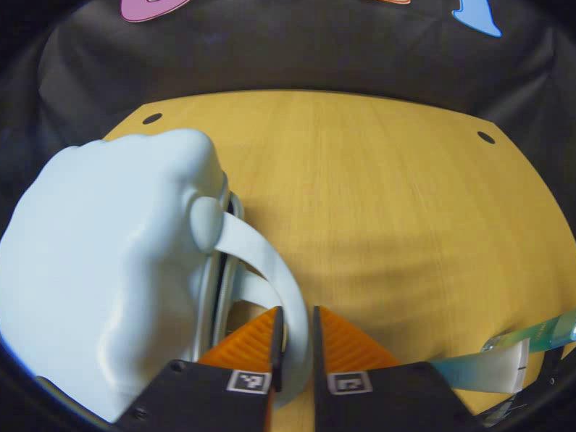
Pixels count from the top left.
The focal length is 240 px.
The real-world distance between the spot at pixel (473, 236) and the wooden table located at (390, 205) is approximately fourteen centimetres.
The straight-line distance between the spot at pixel (427, 317) and the spot at pixel (169, 114) is sixty-eight centimetres.
Measured from the camera, the spot at pixel (462, 272) is twenty-two centimetres away.
